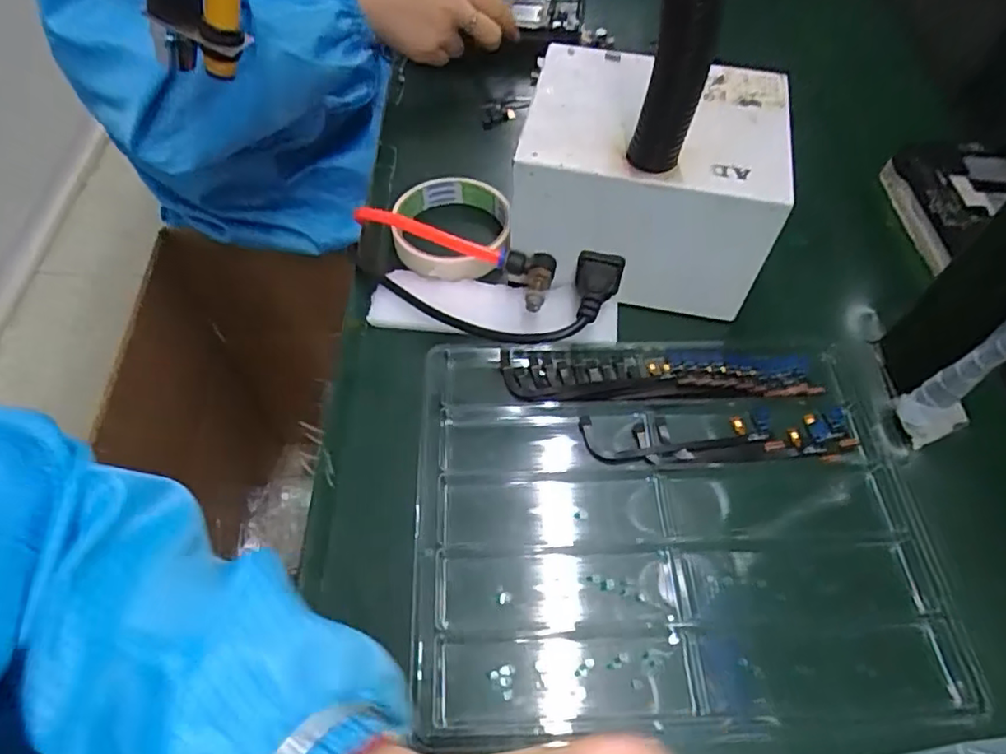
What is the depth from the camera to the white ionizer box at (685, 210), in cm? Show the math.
Edge pixels: (512, 182), (794, 182)
Physical span parallel to the image plane ≈ 18.3 cm
Span in the image = 794 - 512 = 282 px
Focal length ≈ 620 px
Distance = focal length × physical span / span in the image = 620 × 18.3 / 282 = 40.2 cm
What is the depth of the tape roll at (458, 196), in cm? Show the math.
Edge pixels: (391, 228), (509, 228)
Physical span parallel to the image plane ≈ 8.5 cm
Span in the image = 509 - 391 = 118 px
Distance = focal length × physical span / span in the image = 620 × 8.5 / 118 = 44.7 cm
